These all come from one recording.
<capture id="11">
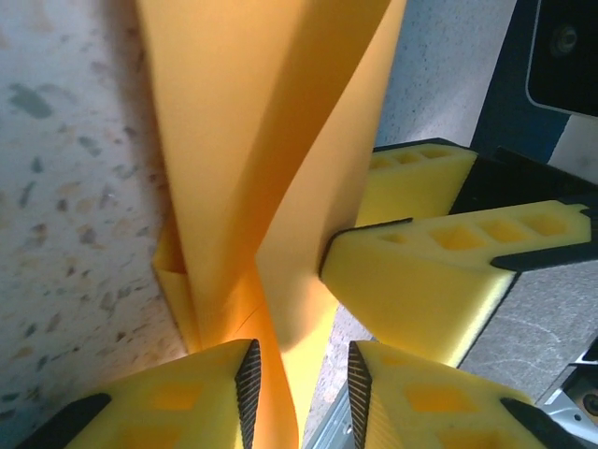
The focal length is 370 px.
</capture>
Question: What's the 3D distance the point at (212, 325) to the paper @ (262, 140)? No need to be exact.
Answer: A string stretched from the point at (212, 325) to the paper @ (262, 140) would measure 46 mm.

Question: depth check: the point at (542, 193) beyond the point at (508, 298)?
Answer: Yes.

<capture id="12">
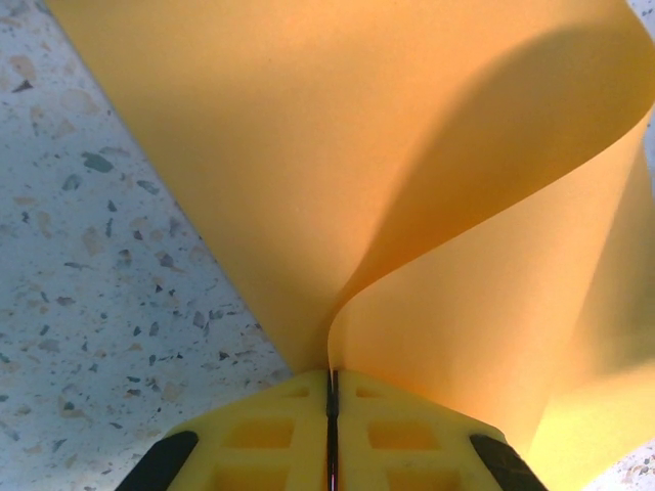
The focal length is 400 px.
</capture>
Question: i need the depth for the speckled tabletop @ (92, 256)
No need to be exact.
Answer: The z-distance from the camera to the speckled tabletop @ (92, 256) is 75 mm.

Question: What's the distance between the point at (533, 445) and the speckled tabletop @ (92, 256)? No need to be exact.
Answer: A string stretched from the point at (533, 445) to the speckled tabletop @ (92, 256) would measure 125 mm.

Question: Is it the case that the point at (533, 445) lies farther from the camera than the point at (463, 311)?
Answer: Yes.

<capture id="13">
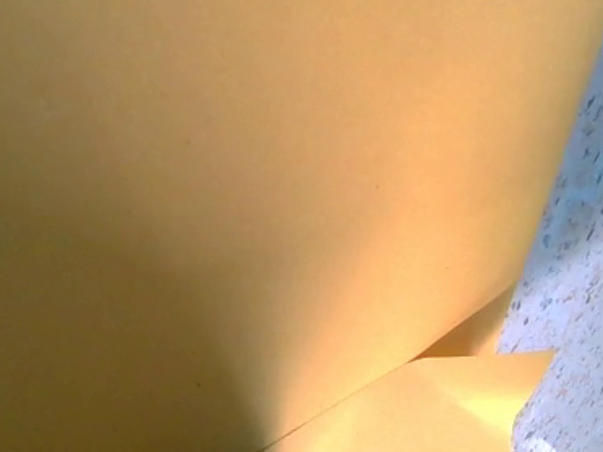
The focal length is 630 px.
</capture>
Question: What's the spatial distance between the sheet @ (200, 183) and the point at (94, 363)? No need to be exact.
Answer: The actual distance between the sheet @ (200, 183) and the point at (94, 363) is close to 20 mm.

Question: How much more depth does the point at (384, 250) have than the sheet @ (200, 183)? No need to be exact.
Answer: How much farther the point at (384, 250) is than the sheet @ (200, 183) from the camera: 27 mm.

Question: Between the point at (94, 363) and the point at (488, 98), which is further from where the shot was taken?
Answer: Ranking the point at (488, 98) and the point at (94, 363) by depth, the farther comes out as the point at (488, 98).

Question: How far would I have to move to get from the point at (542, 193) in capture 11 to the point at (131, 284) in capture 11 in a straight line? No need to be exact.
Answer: distance from the point at (542, 193) in capture 11 to the point at (131, 284) in capture 11 is roughly 129 mm

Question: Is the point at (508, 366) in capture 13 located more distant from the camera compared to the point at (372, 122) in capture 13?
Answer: Yes.

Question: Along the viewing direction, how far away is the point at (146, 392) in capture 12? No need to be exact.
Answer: The z-distance from the camera to the point at (146, 392) in capture 12 is 85 mm.

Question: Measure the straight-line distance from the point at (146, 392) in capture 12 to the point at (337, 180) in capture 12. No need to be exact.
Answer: As the crow flies, the point at (146, 392) in capture 12 to the point at (337, 180) in capture 12 is 60 mm.

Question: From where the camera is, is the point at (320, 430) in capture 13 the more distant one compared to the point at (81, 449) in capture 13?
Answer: Yes.

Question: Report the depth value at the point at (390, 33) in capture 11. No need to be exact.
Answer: Along the camera's viewing axis, the point at (390, 33) in capture 11 is 83 mm out.

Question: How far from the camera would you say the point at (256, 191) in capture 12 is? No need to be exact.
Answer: The camera's distance to the point at (256, 191) in capture 12 comes out to 78 mm.

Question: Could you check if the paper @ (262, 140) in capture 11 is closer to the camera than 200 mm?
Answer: Yes.

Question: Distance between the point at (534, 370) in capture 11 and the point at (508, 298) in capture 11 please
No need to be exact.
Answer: The distance from the point at (534, 370) in capture 11 to the point at (508, 298) in capture 11 is 29 mm.

